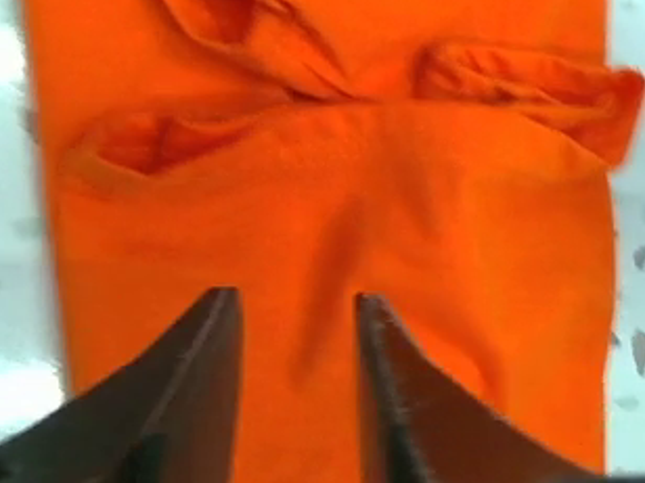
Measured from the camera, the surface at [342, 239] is 24.6 centimeters away.
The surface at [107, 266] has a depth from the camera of 23.5 centimeters.
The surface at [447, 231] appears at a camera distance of 24.1 centimeters.
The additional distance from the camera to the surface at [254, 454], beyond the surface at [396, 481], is 18.0 centimeters.
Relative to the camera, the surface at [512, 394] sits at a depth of 28.8 centimeters.
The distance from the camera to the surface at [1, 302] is 22.7 centimeters.
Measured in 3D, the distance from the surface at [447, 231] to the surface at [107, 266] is 9.8 centimeters.
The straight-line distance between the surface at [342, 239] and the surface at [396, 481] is 17.3 centimeters.
